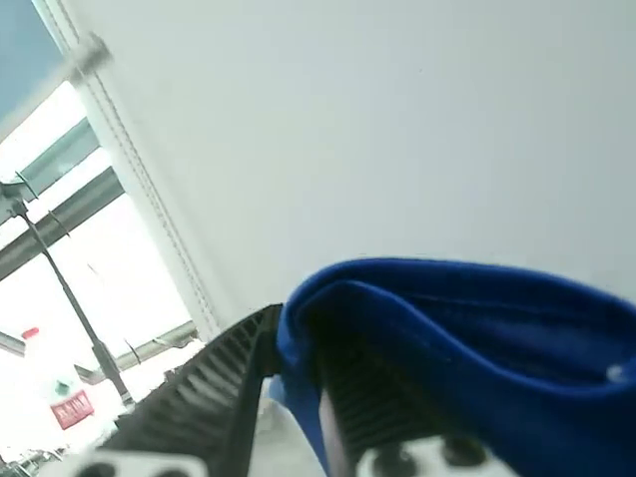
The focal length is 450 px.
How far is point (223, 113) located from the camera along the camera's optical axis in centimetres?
60.1

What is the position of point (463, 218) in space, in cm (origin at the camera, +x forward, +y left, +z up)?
(53.5, -17.3, 2.4)

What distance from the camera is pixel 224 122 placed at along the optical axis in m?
0.604

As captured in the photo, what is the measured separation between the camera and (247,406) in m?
0.096

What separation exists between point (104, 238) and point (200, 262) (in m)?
1.251

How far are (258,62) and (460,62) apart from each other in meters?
0.243

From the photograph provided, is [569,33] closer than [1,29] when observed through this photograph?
Yes

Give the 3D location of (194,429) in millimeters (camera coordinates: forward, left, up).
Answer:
(84, 23, -35)

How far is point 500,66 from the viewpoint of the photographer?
477 mm

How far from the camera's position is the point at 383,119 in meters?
0.532

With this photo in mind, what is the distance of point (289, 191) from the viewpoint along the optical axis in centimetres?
59.8

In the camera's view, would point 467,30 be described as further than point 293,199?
No

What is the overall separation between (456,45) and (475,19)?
3.0 centimetres

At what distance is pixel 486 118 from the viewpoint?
1.623 feet

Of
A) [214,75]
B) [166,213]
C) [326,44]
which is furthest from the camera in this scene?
[166,213]

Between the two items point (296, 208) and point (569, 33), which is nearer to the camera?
point (569, 33)

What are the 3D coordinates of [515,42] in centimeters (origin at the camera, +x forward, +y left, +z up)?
(46.6, -20.3, 20.2)

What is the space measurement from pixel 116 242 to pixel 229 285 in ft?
4.109

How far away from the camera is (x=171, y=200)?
0.668 meters

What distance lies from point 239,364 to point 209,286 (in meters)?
0.601

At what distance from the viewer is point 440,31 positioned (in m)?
0.487

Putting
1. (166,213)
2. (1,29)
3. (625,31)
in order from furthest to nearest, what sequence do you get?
(1,29) > (166,213) > (625,31)

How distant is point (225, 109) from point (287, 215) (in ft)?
0.531
